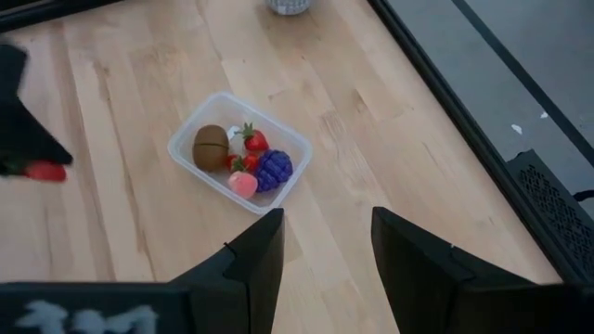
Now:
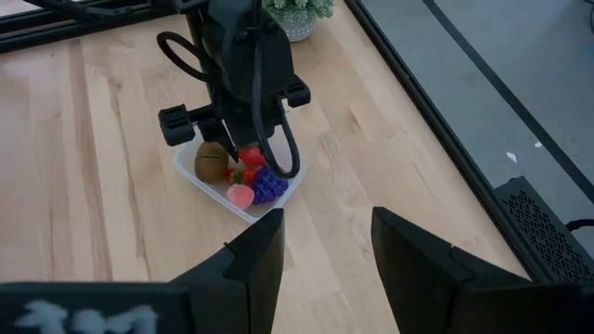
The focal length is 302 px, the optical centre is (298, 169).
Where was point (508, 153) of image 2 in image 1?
[513, 125]
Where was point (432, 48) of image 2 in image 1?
[434, 18]
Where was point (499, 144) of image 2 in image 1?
[504, 116]
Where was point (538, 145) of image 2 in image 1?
[544, 115]
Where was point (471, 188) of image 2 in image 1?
[483, 167]
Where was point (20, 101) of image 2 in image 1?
hidden
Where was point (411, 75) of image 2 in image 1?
[419, 47]
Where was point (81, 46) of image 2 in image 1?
[63, 29]
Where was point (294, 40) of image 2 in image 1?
[293, 13]
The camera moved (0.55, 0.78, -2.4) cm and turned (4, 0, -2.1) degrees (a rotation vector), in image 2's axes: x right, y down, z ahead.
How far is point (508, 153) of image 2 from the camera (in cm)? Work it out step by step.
In image 1: (513, 125)
Lens distortion: small
Corrected for the turn = (513, 125) rotated by (-4, 0, 2.1) degrees = (513, 154)
Disparity in x = 513 - 508 = 5 px, too small to triangulate
Depth by eye ≈ 148.3 cm
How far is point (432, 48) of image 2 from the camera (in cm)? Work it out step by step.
In image 1: (434, 18)
Lens distortion: small
Corrected for the turn = (434, 18) rotated by (-4, 0, 2.1) degrees = (435, 48)
Disparity in x = 435 - 432 = 3 px, too small to triangulate
Depth by eye ≈ 178.0 cm
